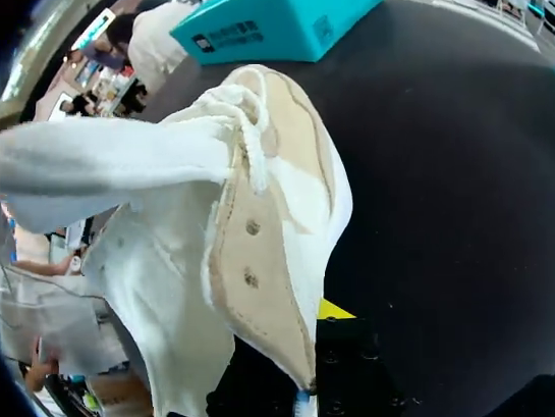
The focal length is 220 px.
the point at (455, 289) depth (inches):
5
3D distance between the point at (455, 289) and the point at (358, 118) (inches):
7
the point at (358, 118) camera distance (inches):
8
